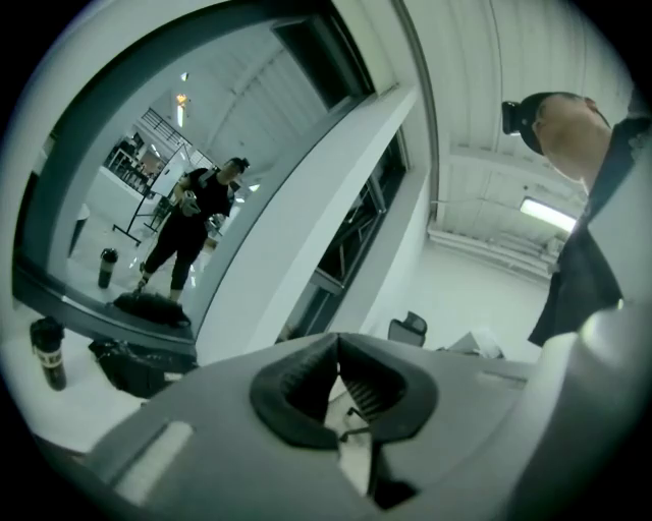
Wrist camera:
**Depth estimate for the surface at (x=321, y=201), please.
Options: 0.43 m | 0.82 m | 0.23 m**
0.43 m

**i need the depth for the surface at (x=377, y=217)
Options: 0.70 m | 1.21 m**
1.21 m

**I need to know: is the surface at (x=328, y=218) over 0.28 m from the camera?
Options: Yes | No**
Yes

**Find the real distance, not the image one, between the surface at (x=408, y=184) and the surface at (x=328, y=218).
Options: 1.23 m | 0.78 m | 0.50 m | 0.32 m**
1.23 m

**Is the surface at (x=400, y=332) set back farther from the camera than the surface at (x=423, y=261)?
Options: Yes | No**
No

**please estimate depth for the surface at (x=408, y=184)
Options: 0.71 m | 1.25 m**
1.25 m

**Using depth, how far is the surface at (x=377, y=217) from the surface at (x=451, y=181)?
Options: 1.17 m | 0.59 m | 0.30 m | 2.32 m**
1.17 m

